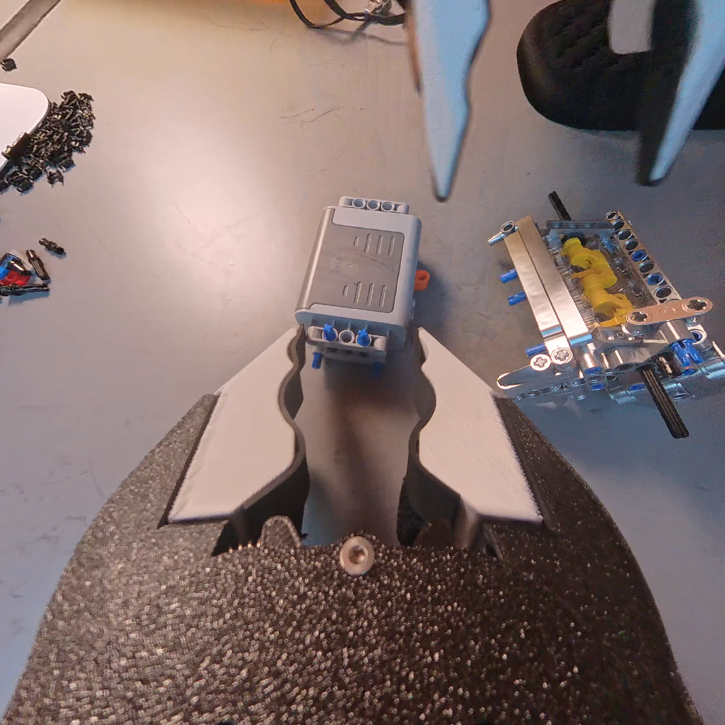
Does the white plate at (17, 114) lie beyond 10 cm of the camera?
Yes
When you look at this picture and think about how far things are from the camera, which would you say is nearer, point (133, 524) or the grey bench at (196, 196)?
Point (133, 524) is in front.
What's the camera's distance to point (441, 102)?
Point (441, 102) sits about 11.0 cm away.
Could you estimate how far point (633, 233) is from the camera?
14.9 cm from the camera.
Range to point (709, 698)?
Roughly 11.8 cm from the viewpoint.
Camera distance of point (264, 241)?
The camera is 19.6 cm from point (264, 241).
